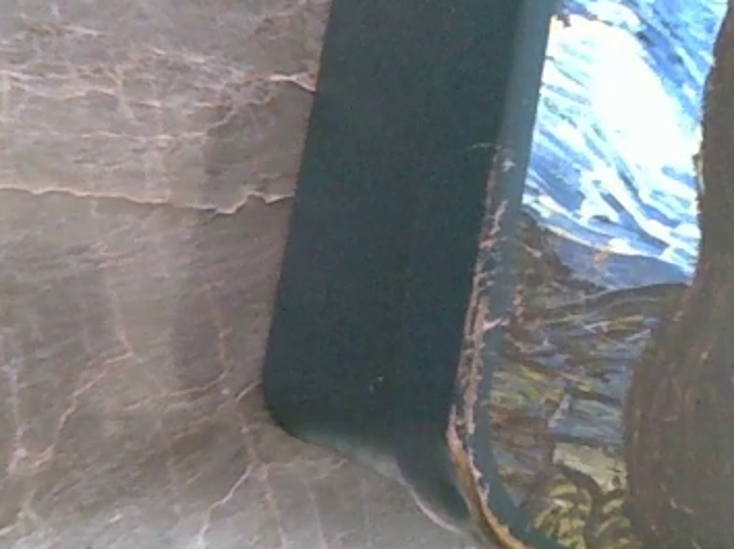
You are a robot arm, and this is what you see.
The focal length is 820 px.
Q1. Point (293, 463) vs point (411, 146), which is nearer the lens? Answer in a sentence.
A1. Point (411, 146) is closer to the camera.

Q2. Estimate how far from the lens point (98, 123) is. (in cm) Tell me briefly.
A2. Approximately 13.6 cm.

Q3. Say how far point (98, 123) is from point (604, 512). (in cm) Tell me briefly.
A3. Somewhere around 10.0 cm.

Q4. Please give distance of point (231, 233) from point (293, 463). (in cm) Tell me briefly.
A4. About 4.3 cm apart.

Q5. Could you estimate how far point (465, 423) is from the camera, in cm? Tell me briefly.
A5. Roughly 7.9 cm.

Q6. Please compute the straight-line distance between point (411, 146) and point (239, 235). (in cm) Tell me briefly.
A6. Straight line: 5.3 cm.

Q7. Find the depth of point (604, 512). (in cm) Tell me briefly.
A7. 8.3 cm, roughly.

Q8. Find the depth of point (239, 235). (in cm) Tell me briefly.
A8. 14.5 cm from the camera.

